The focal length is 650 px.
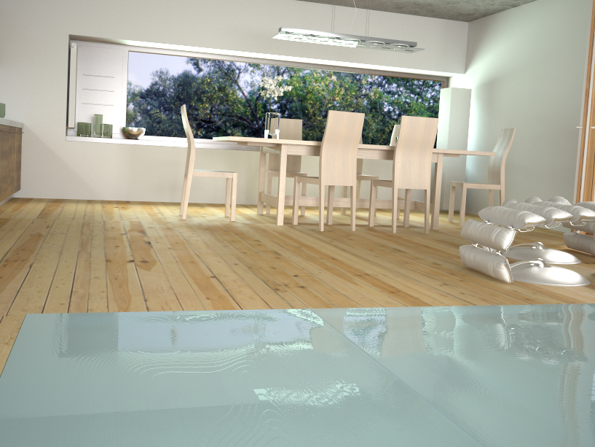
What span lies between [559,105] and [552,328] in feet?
15.2

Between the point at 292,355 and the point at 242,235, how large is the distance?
284cm

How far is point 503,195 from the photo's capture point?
21.5 feet

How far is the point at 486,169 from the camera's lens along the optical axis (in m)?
7.85

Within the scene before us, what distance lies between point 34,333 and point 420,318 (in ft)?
4.84

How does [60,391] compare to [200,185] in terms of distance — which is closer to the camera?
[60,391]

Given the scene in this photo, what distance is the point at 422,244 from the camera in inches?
196

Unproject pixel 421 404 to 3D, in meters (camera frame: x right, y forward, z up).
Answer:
(0.33, 1.75, -0.48)

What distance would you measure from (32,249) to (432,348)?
253 centimetres

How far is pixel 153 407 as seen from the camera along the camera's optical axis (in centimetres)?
162

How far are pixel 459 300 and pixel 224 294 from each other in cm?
110

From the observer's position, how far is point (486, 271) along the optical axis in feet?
12.0

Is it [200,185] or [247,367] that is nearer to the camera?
[247,367]

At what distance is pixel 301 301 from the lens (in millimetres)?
2855

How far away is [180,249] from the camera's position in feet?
13.5

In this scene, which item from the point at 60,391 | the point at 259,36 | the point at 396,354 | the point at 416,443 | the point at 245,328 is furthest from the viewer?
the point at 259,36

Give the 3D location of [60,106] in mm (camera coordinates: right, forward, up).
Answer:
(-2577, 6945, 1273)

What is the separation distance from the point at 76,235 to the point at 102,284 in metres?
1.59

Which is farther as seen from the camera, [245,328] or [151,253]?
[151,253]

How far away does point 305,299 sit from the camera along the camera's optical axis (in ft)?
9.52

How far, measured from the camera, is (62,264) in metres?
3.38

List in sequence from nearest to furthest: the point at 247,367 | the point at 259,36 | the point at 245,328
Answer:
the point at 247,367 < the point at 245,328 < the point at 259,36

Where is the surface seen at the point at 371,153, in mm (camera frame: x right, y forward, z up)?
(667, 5838, 635)
